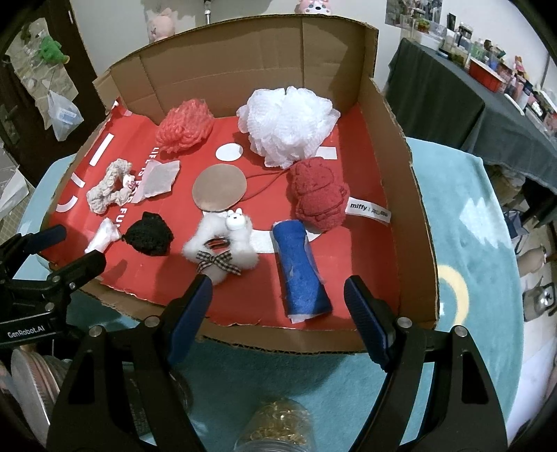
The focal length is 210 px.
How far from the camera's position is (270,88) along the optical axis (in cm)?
23.0

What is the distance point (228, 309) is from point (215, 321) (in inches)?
0.65

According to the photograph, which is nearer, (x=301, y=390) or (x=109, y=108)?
(x=301, y=390)

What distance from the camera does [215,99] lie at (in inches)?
9.78

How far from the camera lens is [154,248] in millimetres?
155

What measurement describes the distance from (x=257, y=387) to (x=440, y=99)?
84.8 centimetres

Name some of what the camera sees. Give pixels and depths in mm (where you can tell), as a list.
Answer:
- blue cloth roll (301, 275): 142 mm
- light blue table (470, 226)
- dark red plush (319, 195): 157 mm
- checked bow (218, 260): 152 mm
- dark-clothed table (453, 104)

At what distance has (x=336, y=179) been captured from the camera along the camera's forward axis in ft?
0.534

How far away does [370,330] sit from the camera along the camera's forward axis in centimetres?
7.4

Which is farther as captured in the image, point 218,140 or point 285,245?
point 218,140

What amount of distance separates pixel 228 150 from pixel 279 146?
7.9 centimetres

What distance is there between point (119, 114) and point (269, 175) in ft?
0.881

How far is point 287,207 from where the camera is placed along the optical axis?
0.190m

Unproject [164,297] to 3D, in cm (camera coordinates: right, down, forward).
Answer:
(-9.0, 6.0, 14.8)

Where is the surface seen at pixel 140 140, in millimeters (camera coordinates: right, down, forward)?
(-205, -122, 259)

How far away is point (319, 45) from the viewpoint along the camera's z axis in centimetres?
17.2

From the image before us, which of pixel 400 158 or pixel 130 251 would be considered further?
pixel 130 251

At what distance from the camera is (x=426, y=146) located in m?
0.231
